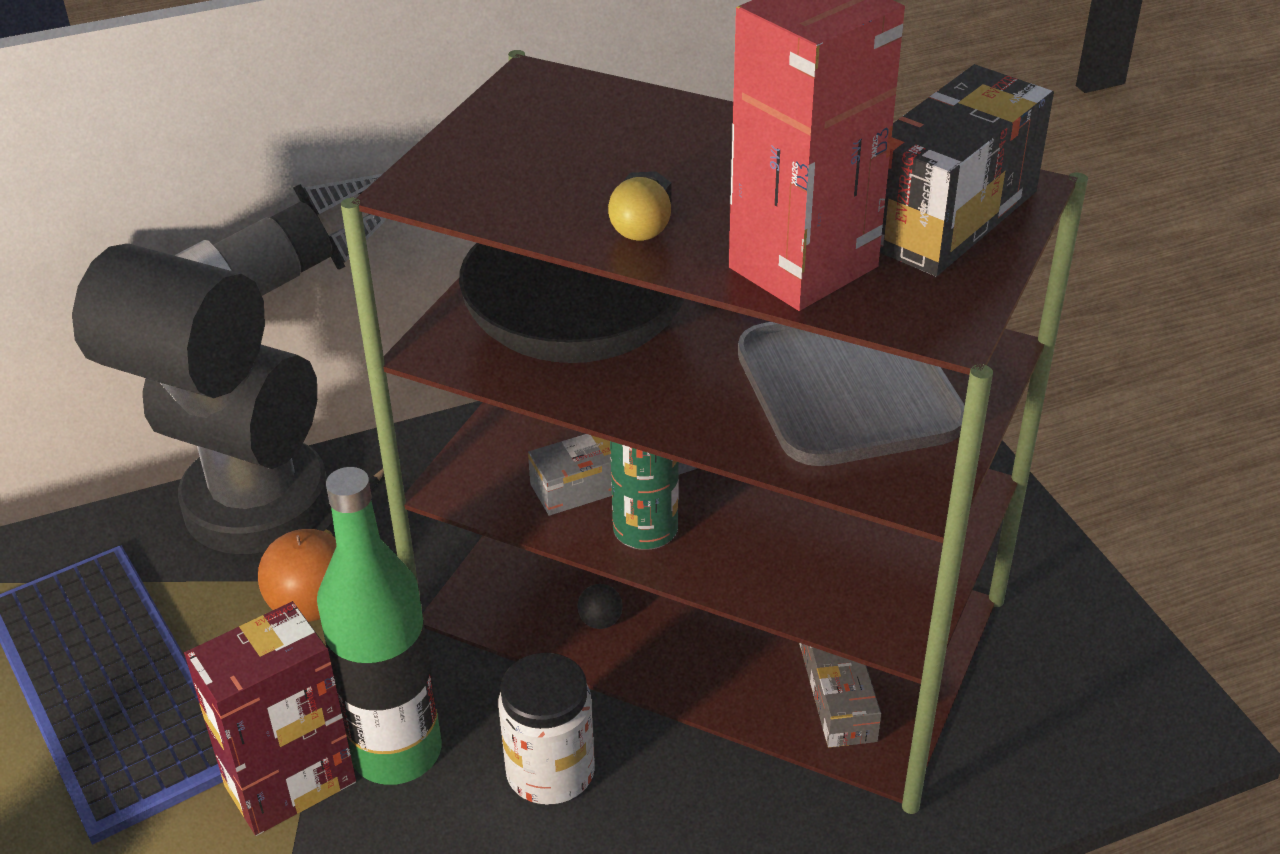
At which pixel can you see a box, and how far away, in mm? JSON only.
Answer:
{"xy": [811, 141], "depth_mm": 942}

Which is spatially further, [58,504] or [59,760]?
[58,504]

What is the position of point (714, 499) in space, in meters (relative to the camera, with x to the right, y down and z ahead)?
(0.062, 0.060, 1.319)

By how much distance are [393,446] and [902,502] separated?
1.378 ft

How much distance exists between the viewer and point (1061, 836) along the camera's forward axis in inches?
48.94

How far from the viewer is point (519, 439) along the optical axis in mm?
1379

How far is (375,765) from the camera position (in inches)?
50.19

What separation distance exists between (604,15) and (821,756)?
0.791 m

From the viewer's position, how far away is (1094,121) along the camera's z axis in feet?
10.835

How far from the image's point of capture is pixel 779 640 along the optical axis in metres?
1.394

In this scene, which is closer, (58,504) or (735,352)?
(735,352)

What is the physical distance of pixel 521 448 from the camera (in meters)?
1.370

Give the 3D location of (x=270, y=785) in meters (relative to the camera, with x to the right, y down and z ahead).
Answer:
(-0.287, 0.278, 1.229)

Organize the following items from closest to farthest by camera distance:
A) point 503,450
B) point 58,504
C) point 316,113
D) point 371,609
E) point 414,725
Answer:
point 371,609, point 414,725, point 503,450, point 316,113, point 58,504

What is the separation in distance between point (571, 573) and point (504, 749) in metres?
0.240

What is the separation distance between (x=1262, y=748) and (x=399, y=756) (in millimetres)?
706

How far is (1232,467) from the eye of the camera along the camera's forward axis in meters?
2.491

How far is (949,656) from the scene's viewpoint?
1378mm
